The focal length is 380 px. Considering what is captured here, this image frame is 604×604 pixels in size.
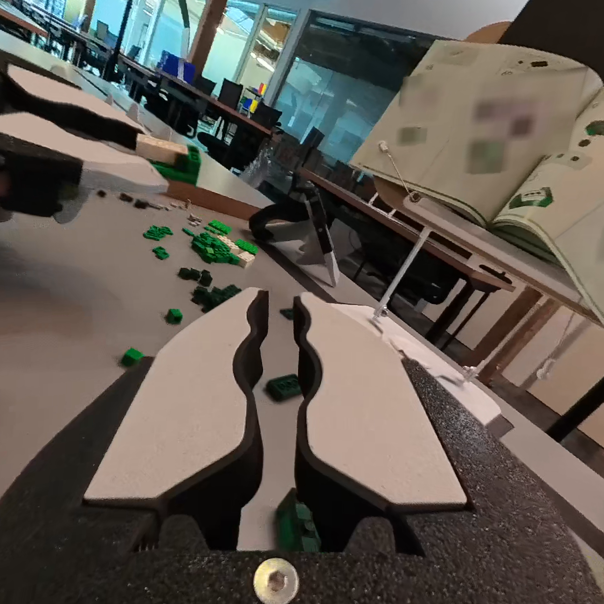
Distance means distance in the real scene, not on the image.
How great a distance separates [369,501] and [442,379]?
0.433 m

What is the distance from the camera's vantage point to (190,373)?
87mm

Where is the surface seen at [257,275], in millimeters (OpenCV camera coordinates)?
(-59, -31, 474)

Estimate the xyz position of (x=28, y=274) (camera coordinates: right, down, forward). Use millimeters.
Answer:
(-188, -18, 246)

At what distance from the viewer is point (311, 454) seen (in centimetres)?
6.9

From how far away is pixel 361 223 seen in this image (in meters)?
2.098

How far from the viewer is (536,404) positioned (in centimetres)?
321.6

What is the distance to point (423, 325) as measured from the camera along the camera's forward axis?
11.386 feet

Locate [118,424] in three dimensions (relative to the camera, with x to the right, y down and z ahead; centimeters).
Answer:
(-3.8, 2.5, 7.2)

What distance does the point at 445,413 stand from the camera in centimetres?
8.0

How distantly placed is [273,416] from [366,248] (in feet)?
6.522

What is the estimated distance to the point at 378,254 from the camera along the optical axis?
2051 mm

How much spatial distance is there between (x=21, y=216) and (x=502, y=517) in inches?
15.05

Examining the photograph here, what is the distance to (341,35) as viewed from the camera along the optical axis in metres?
5.176

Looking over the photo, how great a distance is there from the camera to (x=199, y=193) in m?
0.615
